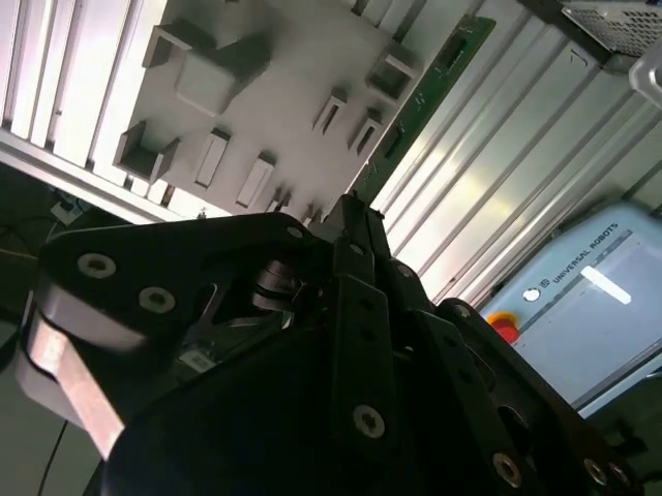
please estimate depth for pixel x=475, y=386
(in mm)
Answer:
Pixel x=475, y=386 has a depth from the camera of 83 millimetres.
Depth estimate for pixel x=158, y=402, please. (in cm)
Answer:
The distance from the camera to pixel x=158, y=402 is 6.1 centimetres.
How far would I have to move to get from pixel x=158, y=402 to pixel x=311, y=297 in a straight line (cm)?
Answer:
The distance separating pixel x=158, y=402 and pixel x=311, y=297 is roughly 6.2 centimetres.
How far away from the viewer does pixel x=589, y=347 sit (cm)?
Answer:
The distance between the lens and pixel x=589, y=347 is 47.8 centimetres.
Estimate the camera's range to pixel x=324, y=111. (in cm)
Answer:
Measured from the camera, pixel x=324, y=111 is 34.1 centimetres away.
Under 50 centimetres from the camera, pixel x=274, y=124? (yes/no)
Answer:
Yes
